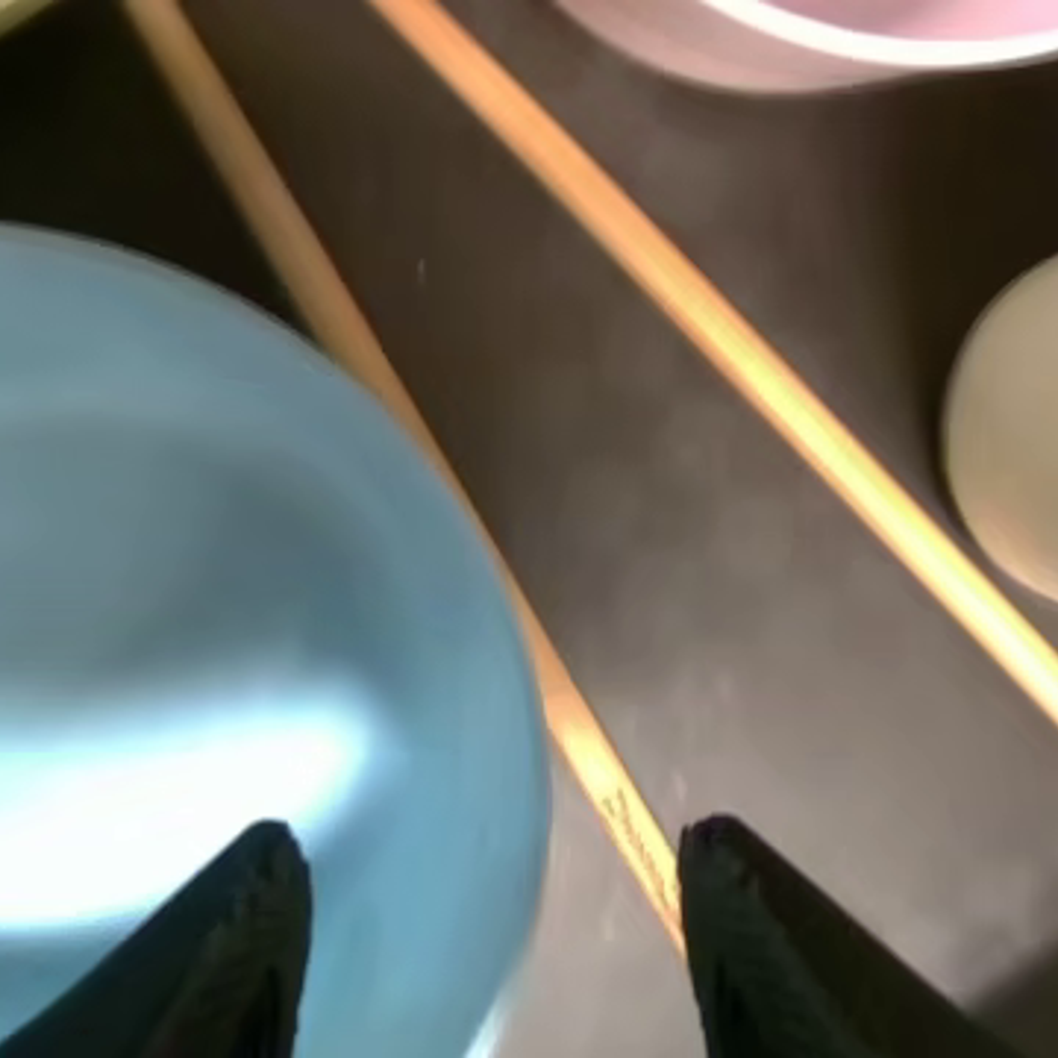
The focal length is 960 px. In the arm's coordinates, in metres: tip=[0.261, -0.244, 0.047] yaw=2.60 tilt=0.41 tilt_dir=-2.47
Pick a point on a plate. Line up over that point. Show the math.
Plate: pixel (22, 601)
Going straight down, the gripper lands at: (435, 754)
Gap right in the image ≈ -0.057 m
Gap up in the image ≈ 0.021 m
Image right, in the arm's axes = (cos(yaw), sin(yaw)) = (cos(2.60), sin(2.60)) = (-0.857, 0.516)
Image up, in the arm's axes = (-sin(yaw), cos(yaw)) = (-0.516, -0.857)
Move = gap right · image right + gap up · image up = -0.057 · (-0.857, 0.516) + 0.021 · (-0.516, -0.857) = (0.038, -0.047) m
Target = tip + move = (0.261, -0.244) + (0.038, -0.047) = (0.299, -0.291) m
Distance to move = √(0.038² + (-0.047)²) = 0.060 m
Already lined up (within 0.02 m)? 0.060 ≥ 0.02, so no
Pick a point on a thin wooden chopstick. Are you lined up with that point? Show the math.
Thin wooden chopstick: pixel (571, 174)
Going straight down, the gripper lands at: (435, 754)
Gap right in the image ≈ 0.021 m
Gap up in the image ≈ 0.083 m
Image right, in the arm's axes = (cos(yaw), sin(yaw)) = (cos(2.60), sin(2.60)) = (-0.857, 0.516)
Image up, in the arm's axes = (-sin(yaw), cos(yaw)) = (-0.516, -0.857)
Move = gap right · image right + gap up · image up = 0.021 · (-0.857, 0.516) + 0.083 · (-0.516, -0.857) = (-0.061, -0.060) m
Target = tip + move = (0.261, -0.244) + (-0.061, -0.060) = (0.200, -0.304) m
Distance to move = √((-0.061)² + (-0.060)²) = 0.086 m
Lined up (within 0.02 m)? 0.086 ≥ 0.02, so no
